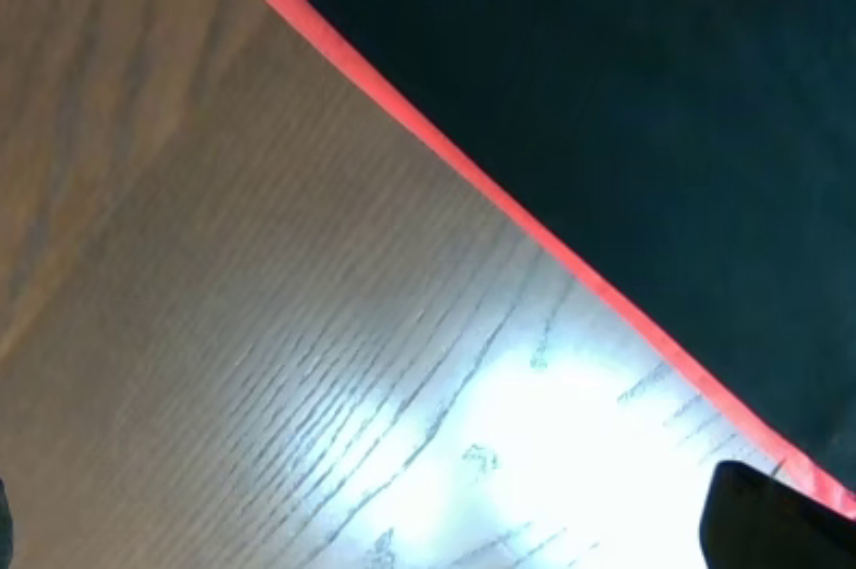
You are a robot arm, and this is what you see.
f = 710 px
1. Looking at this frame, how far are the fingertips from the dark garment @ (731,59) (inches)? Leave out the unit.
9.7
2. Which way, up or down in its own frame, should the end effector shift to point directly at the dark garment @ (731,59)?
up
